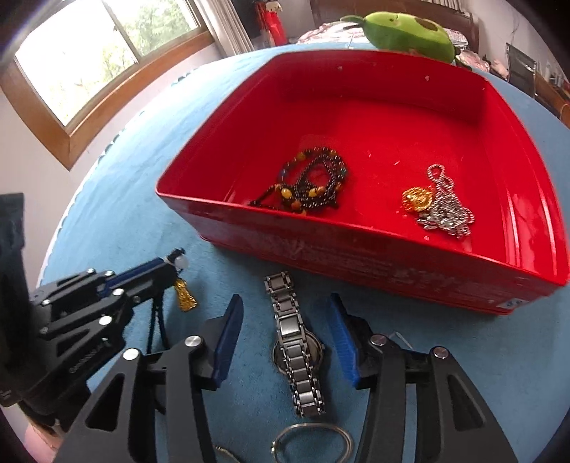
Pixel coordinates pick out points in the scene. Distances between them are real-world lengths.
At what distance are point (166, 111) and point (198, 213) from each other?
1.445 ft

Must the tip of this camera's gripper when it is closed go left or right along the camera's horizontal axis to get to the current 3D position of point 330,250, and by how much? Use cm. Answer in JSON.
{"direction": "right", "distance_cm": 1.9}

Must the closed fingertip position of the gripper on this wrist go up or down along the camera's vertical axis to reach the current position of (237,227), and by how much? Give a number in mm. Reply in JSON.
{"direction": "up", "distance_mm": 44}

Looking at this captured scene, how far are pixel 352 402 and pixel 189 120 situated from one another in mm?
409

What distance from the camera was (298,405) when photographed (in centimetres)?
9.7

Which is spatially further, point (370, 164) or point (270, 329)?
point (370, 164)

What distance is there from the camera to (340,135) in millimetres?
188

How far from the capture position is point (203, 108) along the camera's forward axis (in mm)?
306

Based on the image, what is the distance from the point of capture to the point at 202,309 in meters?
0.146

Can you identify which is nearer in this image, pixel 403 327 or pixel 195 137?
pixel 403 327

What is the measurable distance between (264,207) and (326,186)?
0.050 m

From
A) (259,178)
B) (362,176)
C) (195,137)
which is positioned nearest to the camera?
(195,137)

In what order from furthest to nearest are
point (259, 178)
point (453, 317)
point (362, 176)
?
point (259, 178) → point (362, 176) → point (453, 317)

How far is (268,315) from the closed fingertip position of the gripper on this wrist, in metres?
0.015

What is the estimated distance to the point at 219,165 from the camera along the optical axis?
165 mm

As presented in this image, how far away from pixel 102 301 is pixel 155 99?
0.692m

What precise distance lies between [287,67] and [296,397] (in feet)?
1.023

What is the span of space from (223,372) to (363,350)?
0.052 metres

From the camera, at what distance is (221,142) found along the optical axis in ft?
0.527

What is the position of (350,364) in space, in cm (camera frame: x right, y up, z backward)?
(2.5, -4.5, -7.0)

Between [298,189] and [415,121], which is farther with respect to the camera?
[415,121]

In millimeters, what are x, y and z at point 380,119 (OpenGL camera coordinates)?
(101, 130, -188)

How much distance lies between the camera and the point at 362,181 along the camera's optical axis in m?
0.159

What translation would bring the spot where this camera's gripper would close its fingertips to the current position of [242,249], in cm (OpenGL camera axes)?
(-2.9, 3.2, -1.4)

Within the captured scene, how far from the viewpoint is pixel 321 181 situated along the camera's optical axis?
16.7 cm

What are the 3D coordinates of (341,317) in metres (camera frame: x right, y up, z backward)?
(0.026, -0.035, -0.095)

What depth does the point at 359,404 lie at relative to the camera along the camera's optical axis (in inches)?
3.77
